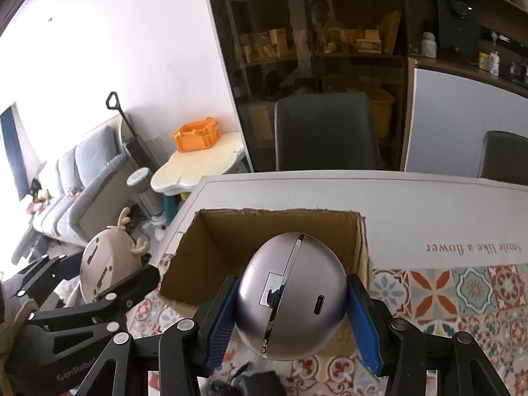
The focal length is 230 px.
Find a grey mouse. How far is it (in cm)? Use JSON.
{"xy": [291, 302], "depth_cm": 8.9}
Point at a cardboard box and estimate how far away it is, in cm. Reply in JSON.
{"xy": [221, 241], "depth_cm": 34.4}
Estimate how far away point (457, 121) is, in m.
0.756
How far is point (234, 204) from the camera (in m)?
0.562
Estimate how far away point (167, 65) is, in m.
1.164
